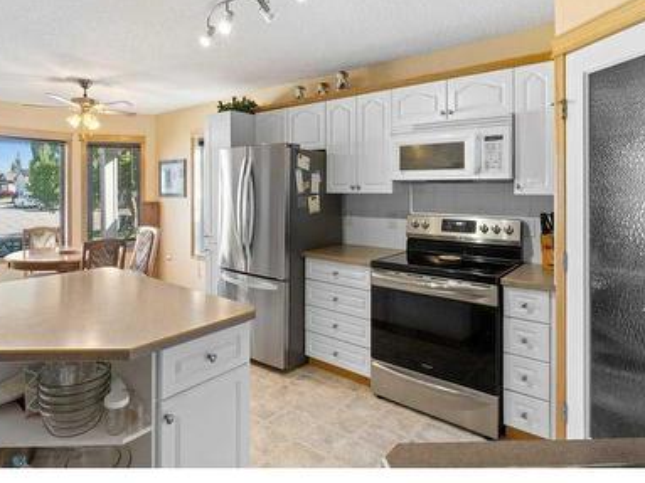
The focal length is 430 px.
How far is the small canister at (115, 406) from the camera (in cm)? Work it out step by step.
Edges: (120, 377), (111, 435)
Physical size ≈ 18.8 cm
Size in pixels = √((120 − 111)² + (435 − 377)²) = 59 px
Depth = focal length × physical size / size in pixels = 430 × 18.8 / 59 = 137.0 cm
